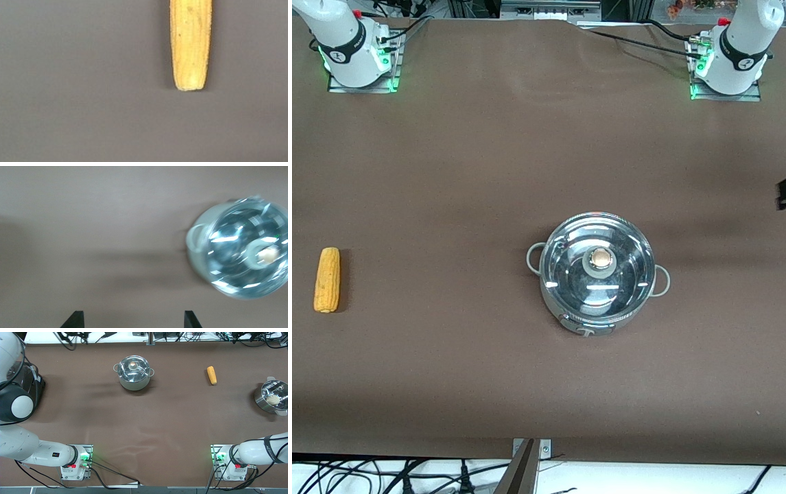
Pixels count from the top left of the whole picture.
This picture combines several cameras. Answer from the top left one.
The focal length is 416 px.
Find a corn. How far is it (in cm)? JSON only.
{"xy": [191, 28], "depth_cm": 50.2}
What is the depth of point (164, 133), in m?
0.568
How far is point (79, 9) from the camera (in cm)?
53.7
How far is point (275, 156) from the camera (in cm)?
57.7
